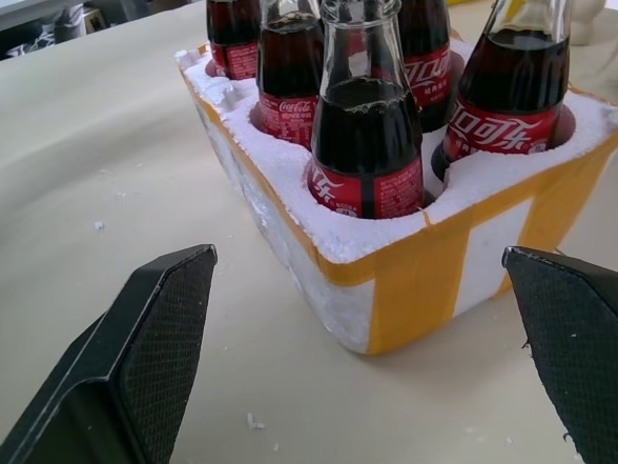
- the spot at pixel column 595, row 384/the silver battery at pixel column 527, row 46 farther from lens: Not in the image.
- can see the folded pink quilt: No.
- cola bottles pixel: column 366, row 141
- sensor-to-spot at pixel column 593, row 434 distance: 69 millimeters.
